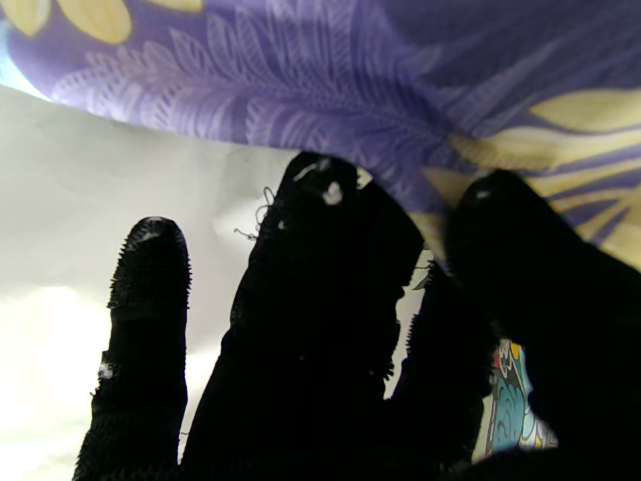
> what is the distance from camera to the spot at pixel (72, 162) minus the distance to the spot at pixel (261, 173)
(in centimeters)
approx. -24.1 centimeters
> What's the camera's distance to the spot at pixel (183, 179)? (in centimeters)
approx. 57.0 centimeters
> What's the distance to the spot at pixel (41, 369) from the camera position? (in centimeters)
approx. 42.8 centimeters
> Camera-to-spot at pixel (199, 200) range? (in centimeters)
approx. 60.3 centimeters
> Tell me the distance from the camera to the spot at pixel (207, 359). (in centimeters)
approx. 60.1 centimeters
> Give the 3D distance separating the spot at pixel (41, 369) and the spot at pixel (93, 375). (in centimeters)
approx. 6.3 centimeters
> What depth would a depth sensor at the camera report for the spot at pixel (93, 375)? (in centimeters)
approx. 47.3 centimeters
